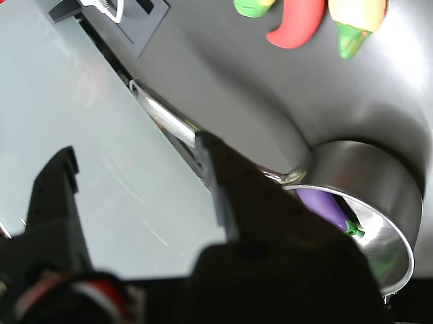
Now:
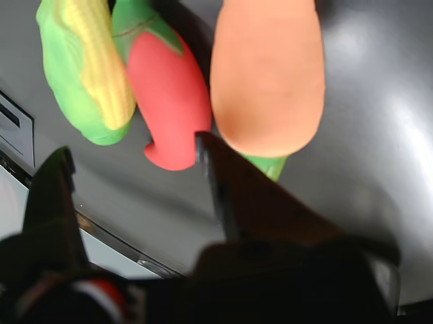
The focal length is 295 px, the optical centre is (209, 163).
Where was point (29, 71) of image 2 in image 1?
out of view
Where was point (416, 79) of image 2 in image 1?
out of view
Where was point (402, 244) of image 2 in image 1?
[430, 172]
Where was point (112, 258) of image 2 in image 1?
[175, 160]
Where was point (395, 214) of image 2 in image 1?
[426, 130]
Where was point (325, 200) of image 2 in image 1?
[380, 102]
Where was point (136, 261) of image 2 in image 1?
[195, 171]
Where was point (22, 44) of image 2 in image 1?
out of view
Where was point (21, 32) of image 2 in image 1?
out of view
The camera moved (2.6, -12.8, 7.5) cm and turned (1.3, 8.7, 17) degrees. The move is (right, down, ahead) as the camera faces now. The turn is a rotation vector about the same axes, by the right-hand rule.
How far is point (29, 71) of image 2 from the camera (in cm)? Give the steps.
In image 1: out of view, so can't triangulate
Estimated depth ≈ 21.0 cm
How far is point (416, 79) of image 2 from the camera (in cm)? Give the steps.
In image 1: out of view, so can't triangulate
Estimated depth ≈ 10.6 cm
